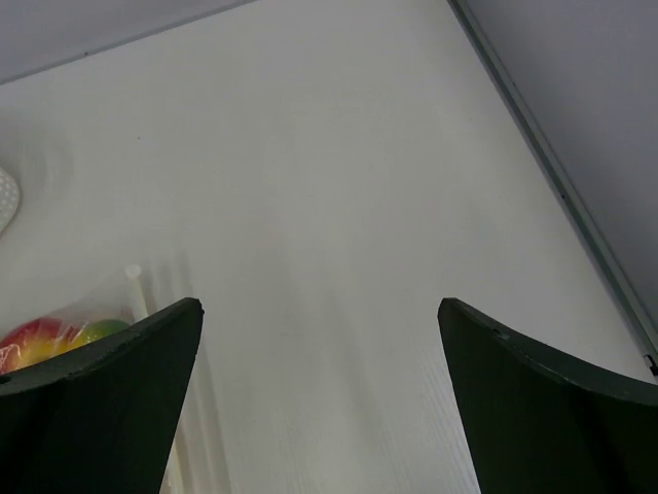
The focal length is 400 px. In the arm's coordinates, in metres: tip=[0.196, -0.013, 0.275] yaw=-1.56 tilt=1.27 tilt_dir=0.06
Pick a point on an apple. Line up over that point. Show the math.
Apple: at (36, 341)
Where the gripper would land: (363, 374)
Error right in the image: about -0.306 m
Error up in the image: about 0.026 m
Image right, in the arm's axes = (cos(yaw), sin(yaw)) = (cos(-1.56), sin(-1.56)) = (0.011, -1.000)
Image up, in the arm's axes = (-sin(yaw), cos(yaw)) = (1.000, 0.011)
Move = error right * image right + error up * image up = -0.306 * (0.011, -1.000) + 0.026 * (1.000, 0.011) = (0.023, 0.306) m
New position = tip + move = (0.196, -0.013) + (0.023, 0.306) = (0.219, 0.293) m
Length of the move = sqrt(0.023^2 + 0.306^2) = 0.307 m
Lined up to begin with (within 0.02 m)? 0.307 >= 0.02, so no
